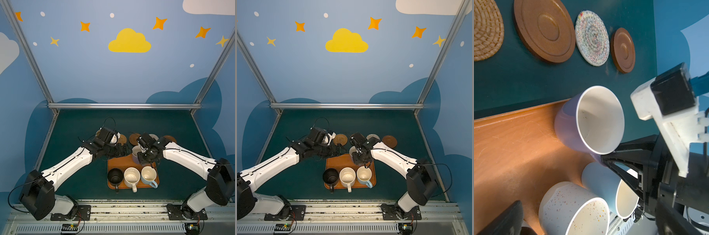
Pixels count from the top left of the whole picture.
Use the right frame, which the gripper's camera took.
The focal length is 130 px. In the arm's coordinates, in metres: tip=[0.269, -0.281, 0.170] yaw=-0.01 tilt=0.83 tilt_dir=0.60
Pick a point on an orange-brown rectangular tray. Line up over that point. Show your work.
Orange-brown rectangular tray: pixel (474, 152)
Going straight down, the gripper lands at: (521, 161)
Error right in the picture ~ -0.057 m
Error up in the picture ~ 0.020 m
Picture right, in the arm's axes = (cos(yaw), sin(yaw)) = (cos(-0.01), sin(-0.01)) = (1.000, -0.010)
Picture up, in the arm's axes = (-sin(yaw), cos(yaw)) = (0.010, 1.000)
Move = error right * picture right + error up * picture up = -0.057 * (1.000, -0.010) + 0.020 * (0.010, 1.000) = (-0.057, 0.021) m
Goal = tip + move = (0.269, -0.281) + (-0.057, 0.021) = (0.212, -0.260) m
Distance to move = sqrt((-0.057)**2 + 0.021**2) = 0.061 m
Already lined up (within 0.02 m)? 0.061 >= 0.02, so no
